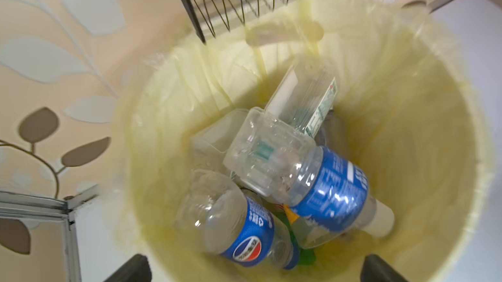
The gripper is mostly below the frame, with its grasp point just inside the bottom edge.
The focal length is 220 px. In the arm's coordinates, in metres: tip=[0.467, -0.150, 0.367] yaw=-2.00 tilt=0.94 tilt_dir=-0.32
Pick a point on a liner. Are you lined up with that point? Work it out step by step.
Liner: pixel (417, 119)
Spot straight below the gripper: (273, 264)
Error right in the image ≈ 0.138 m
Error up in the image ≈ 0.108 m
Image right, in the arm's axes = (cos(yaw), sin(yaw)) = (cos(-2.00), sin(-2.00)) = (-0.416, -0.909)
Image up, in the arm's axes = (-sin(yaw), cos(yaw)) = (0.909, -0.416)
Move = error right · image right + error up · image up = 0.138 · (-0.416, -0.909) + 0.108 · (0.909, -0.416) = (0.041, -0.170) m
Goal = tip + move = (0.467, -0.150) + (0.041, -0.170) = (0.508, -0.320) m
Distance to move = √(0.041² + (-0.170)²) = 0.175 m
Lined up (within 0.02 m)? 0.175 ≥ 0.02, so no
